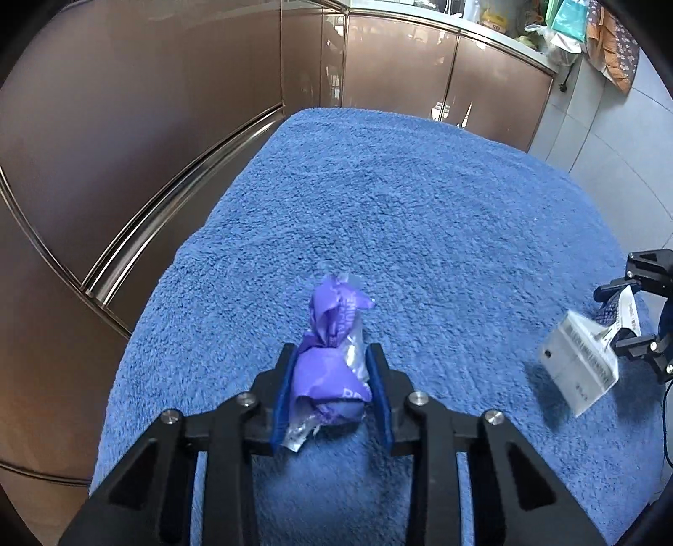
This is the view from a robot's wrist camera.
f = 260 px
What's the depth of point column 483, row 177 in this frame in metres?

about 0.253 m

Estimate how far from the lens point column 309, row 341 is. Measure in metres.

about 0.103 m

Is point column 224, row 210 more in the foreground than point column 493, row 438? Return a boolean.

false

Depth estimate for point column 248, row 410, please. Measure in metres.

about 0.071 m

depth of point column 404, row 85
Measure in metres.

about 0.799 m

